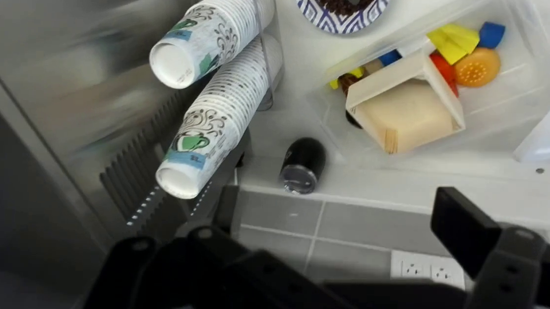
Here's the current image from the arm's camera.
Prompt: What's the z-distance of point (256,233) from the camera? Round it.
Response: 73 centimetres

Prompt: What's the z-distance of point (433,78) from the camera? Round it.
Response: 51 centimetres

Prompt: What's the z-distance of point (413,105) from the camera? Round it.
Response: 57 centimetres

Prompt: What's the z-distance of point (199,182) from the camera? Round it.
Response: 47 centimetres

